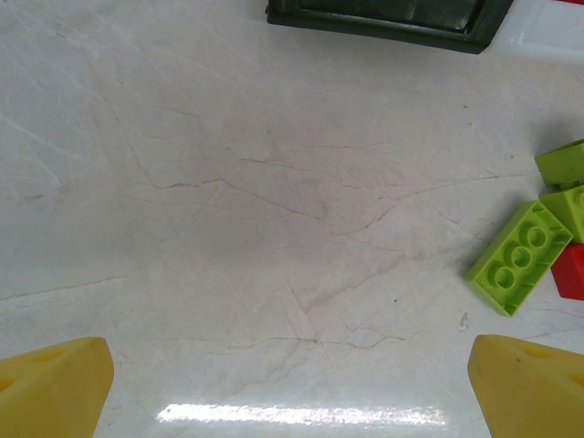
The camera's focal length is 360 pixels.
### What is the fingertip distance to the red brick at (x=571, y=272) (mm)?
About 201 mm.

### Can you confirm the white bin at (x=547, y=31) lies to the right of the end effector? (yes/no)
Yes.

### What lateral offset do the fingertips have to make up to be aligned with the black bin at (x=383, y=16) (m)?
0.049 m right.

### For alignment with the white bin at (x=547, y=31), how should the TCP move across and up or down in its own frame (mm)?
137 mm right, then 80 mm up.

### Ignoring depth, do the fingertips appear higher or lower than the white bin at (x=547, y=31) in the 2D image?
Lower.

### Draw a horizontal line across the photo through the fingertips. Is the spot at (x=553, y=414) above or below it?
Below.

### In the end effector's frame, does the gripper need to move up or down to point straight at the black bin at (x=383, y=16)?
Up.

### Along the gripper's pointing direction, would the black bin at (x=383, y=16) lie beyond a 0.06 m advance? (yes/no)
Yes.

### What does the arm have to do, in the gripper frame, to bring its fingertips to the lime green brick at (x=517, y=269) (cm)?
13.5 cm right, then 4.5 cm down, then 10.7 cm forward.

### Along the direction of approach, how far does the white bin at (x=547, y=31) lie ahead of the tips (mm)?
About 143 mm.

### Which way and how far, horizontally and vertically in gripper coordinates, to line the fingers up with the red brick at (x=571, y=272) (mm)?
166 mm right, then 46 mm down.

